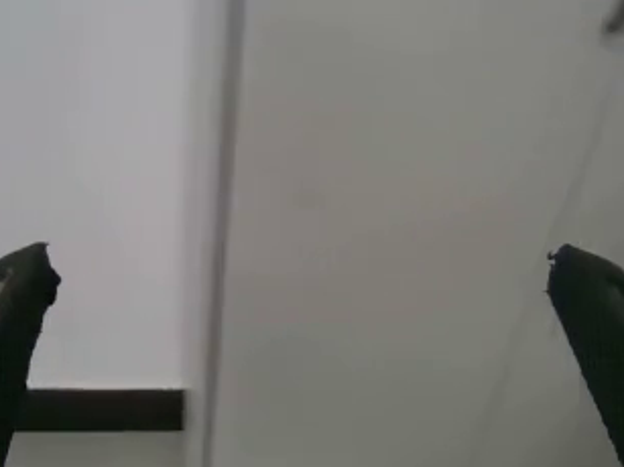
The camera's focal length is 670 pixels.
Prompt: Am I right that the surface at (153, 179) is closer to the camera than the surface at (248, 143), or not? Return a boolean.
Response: False

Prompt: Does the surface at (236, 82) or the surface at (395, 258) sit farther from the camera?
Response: The surface at (395, 258)

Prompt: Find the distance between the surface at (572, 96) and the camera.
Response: 38.5 cm

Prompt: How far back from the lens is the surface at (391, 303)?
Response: 43.0 cm

